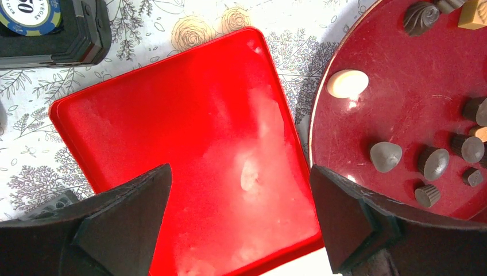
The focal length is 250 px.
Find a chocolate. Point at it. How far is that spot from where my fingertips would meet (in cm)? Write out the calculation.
Where the fingertips would meet: pixel (241, 171), depth ≈ 14.9 cm
Chocolate: pixel (433, 160), depth ≈ 25.8 cm
Forward = object depth - fingertip depth = 25.8 - 14.9 = 10.9 cm
Right of the fingertips ≈ 20.2 cm
Down from the fingertips ≈ 0.2 cm
Straight-line distance = sqrt(forward^2 + right^2 + down^2) = sqrt(10.9^2 + 20.2^2 + 0.2^2) = 23.0 cm
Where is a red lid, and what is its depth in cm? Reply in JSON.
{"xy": [192, 113], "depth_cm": 23.6}
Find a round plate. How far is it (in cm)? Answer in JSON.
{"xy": [425, 69], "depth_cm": 25.3}
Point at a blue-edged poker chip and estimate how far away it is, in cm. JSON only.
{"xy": [29, 16], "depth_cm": 16.1}
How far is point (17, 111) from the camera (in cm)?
21.6
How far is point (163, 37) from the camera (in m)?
0.218
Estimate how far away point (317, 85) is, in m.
0.222
